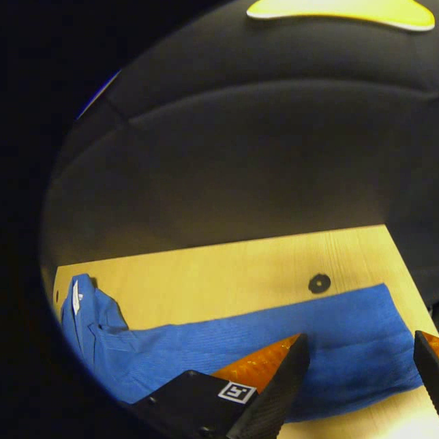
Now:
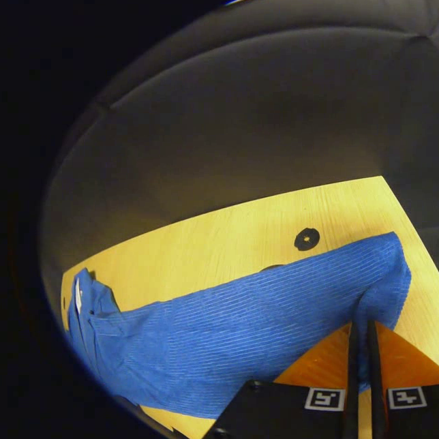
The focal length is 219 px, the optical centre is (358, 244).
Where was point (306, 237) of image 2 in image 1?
[318, 282]
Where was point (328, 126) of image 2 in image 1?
[345, 181]
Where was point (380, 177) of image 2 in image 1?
[383, 227]
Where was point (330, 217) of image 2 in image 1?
[339, 264]
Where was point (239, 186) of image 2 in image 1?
[255, 225]
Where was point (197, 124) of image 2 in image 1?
[223, 163]
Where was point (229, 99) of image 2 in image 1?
[257, 145]
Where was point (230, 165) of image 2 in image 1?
[250, 205]
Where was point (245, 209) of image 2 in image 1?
[259, 246]
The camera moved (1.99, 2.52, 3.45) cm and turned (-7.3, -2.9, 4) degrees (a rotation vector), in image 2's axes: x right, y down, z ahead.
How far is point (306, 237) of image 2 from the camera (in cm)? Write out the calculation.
Same point in image 1: (318, 282)
Lens distortion: too large to triangulate
Depth ≈ 20.4 cm
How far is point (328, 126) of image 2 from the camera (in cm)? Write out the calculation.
Same point in image 1: (345, 181)
Lens distortion: too large to triangulate
Depth ≈ 18.6 cm
